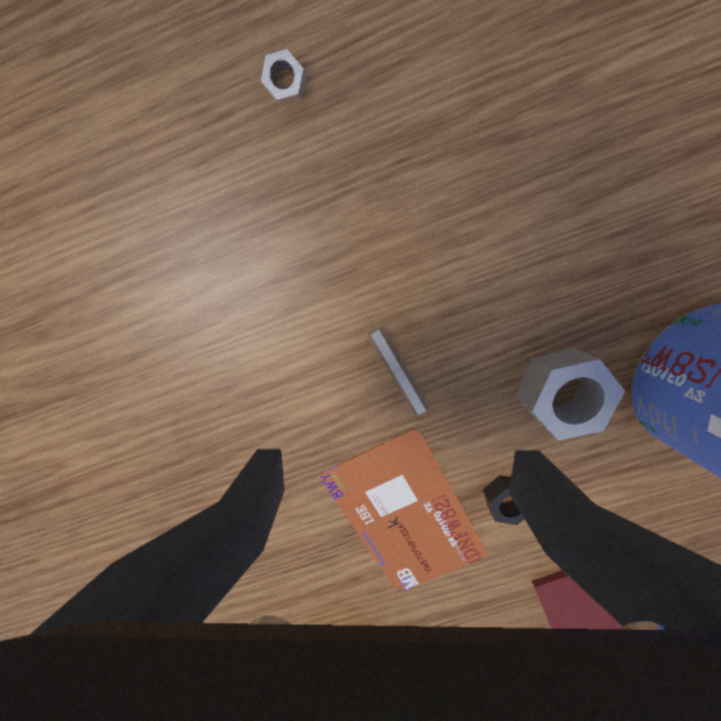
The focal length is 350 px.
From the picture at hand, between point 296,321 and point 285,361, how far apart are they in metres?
0.019

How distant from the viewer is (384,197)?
136mm

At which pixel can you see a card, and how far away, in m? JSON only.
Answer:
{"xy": [404, 510], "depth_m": 0.177}

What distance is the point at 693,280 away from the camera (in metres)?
0.145

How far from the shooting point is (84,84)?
0.410 feet

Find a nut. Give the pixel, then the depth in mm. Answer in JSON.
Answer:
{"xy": [583, 404], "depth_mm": 152}

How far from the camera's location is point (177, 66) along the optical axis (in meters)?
0.123

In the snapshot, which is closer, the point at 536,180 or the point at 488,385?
the point at 536,180

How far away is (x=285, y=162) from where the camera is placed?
0.132m

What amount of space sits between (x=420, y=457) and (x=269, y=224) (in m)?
0.123

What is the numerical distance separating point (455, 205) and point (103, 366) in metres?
0.164

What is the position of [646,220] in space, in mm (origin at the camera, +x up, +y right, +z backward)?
(55, 112, -138)

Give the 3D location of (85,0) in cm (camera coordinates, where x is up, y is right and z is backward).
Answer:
(12.1, -9.2, -11.8)

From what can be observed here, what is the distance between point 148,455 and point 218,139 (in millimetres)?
142

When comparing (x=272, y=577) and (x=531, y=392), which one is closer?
(x=531, y=392)

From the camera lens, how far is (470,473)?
17.2 centimetres

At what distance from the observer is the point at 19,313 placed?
0.149m

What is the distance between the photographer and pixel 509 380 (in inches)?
6.20
